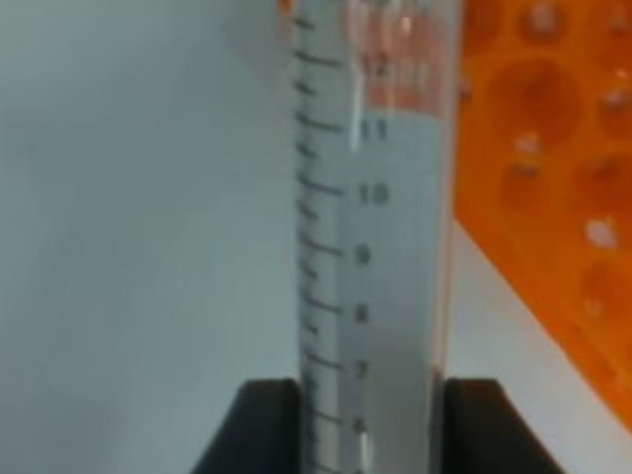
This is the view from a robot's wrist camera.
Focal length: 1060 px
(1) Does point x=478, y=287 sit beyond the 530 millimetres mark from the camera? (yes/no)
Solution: no
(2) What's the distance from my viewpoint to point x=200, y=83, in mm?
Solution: approximately 380 millimetres
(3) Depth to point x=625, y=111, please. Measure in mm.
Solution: approximately 327 millimetres
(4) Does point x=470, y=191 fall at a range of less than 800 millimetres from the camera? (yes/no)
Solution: yes
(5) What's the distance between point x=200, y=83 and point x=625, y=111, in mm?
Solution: approximately 148 millimetres
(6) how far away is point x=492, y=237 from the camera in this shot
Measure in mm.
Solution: approximately 331 millimetres
